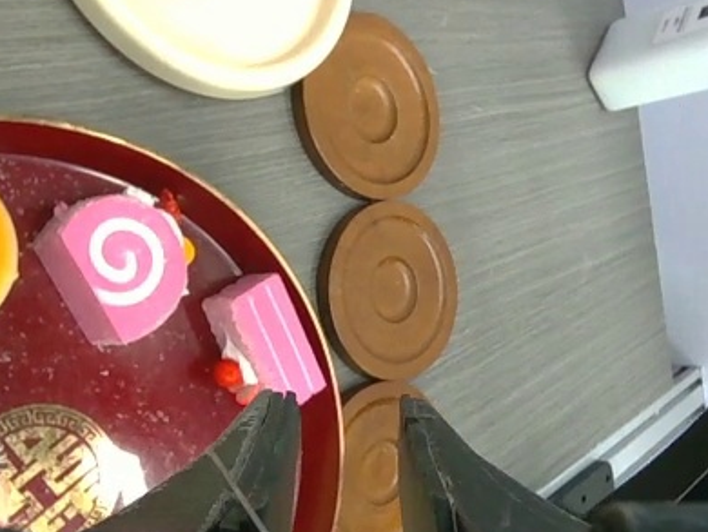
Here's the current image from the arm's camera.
Out of the spot at <407, 216> and the spot at <705, 492>, which one is the farther away?

the spot at <407, 216>

Tell which is farther away: the spot at <596, 282> or the spot at <316, 429>.

the spot at <596, 282>

I'd like the distance from the camera to the spot at <236, 525>. Use centimeters.

7.8 cm

Calculate the distance from the spot at <596, 282> to the spot at <48, 507>. Use centimeters.

46.8 cm

